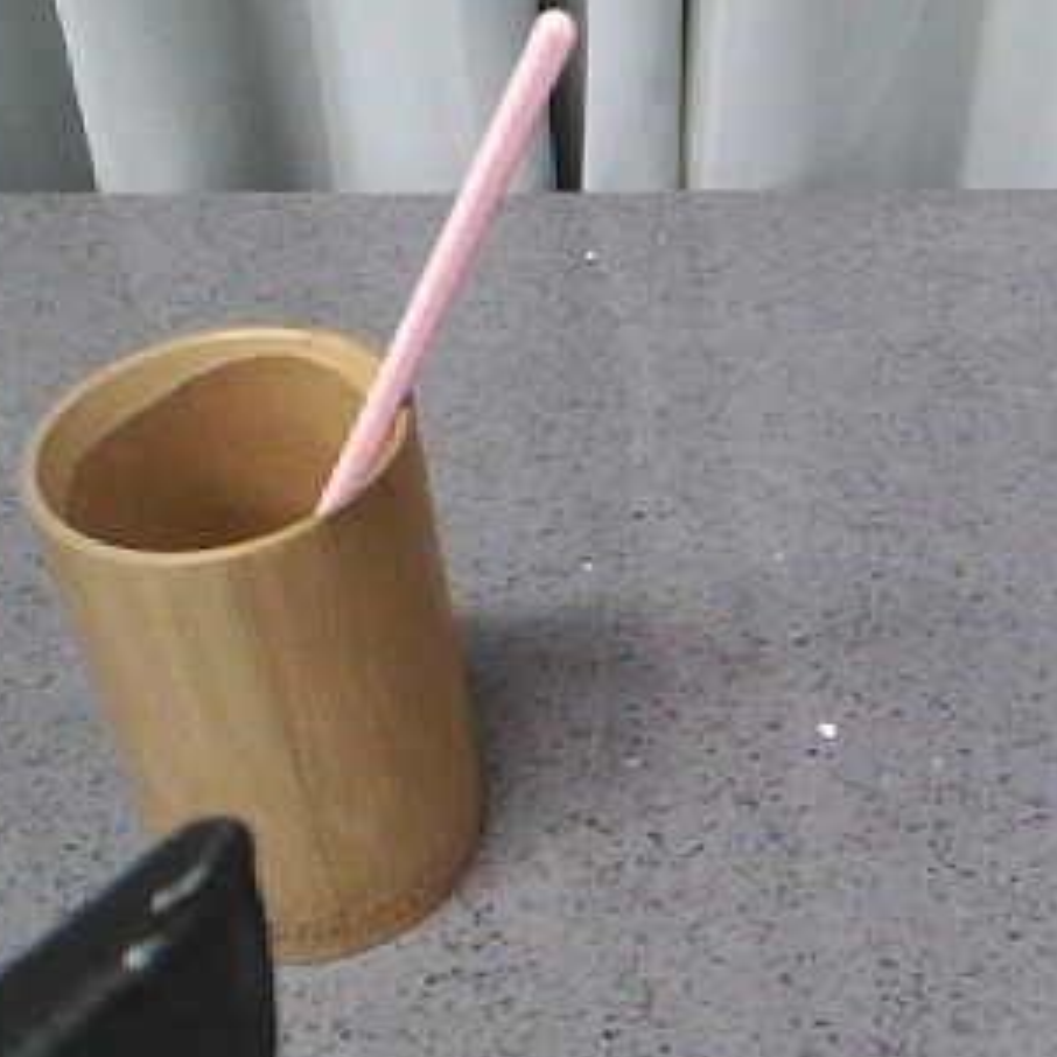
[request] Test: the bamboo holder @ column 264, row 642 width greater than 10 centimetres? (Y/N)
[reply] N
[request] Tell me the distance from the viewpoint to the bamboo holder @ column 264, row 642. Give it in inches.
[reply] roughly 13.6 inches
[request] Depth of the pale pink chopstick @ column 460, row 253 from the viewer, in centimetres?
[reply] roughly 35.4 centimetres
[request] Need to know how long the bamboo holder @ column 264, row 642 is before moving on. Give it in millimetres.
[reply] roughly 148 millimetres
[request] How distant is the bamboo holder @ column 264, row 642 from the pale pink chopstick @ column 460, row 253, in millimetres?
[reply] roughly 88 millimetres
